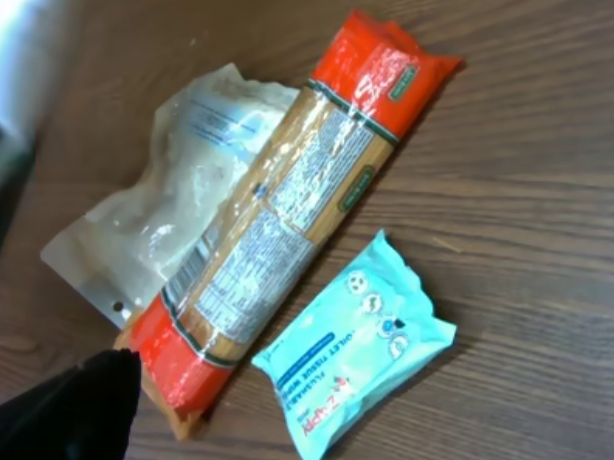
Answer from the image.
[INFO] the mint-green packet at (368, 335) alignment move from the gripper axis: left 0.6 centimetres, down 11.2 centimetres
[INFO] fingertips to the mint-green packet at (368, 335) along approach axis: 14.5 centimetres
